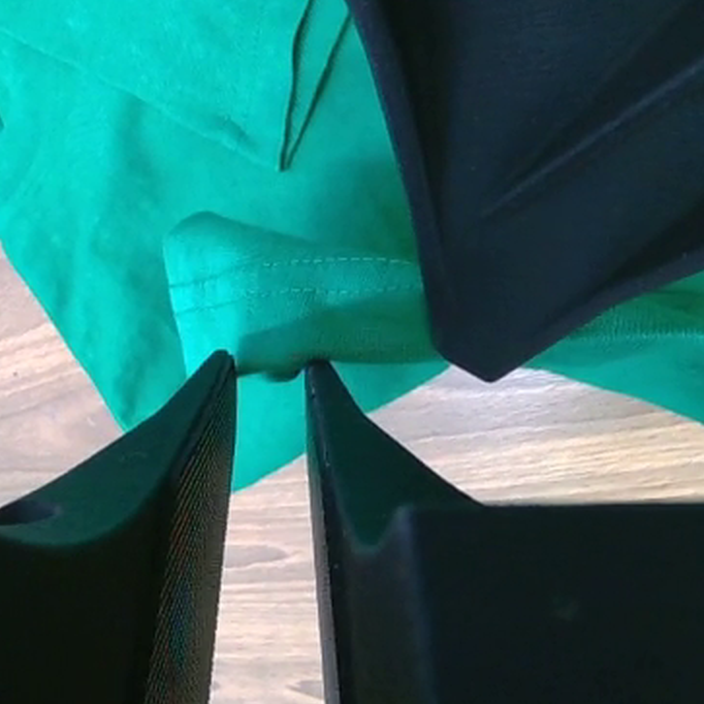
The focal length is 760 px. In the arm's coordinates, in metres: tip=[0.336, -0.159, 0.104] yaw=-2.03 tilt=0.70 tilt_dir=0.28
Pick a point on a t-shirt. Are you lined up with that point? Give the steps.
T-shirt: pixel (144, 47)
Where the gripper would land if it went straight down: (287, 344)
Offset right in the image ≈ -0.096 m
Offset up in the image ≈ 0.047 m
Image right, in the arm's axes = (cos(yaw), sin(yaw)) = (cos(-2.03), sin(-2.03)) = (-0.443, -0.896)
Image up, in the arm's axes = (-sin(yaw), cos(yaw)) = (0.896, -0.443)
Move = offset right × image right + offset up × image up = -0.096 × (-0.443, -0.896) + 0.047 × (0.896, -0.443) = (0.085, 0.065) m
New position = tip + move = (0.336, -0.159) + (0.085, 0.065) = (0.421, -0.094) m
Distance to move = √(0.085² + 0.065²) = 0.107 m
Lined up (within 0.02 m)? 0.107 ≥ 0.02, so no
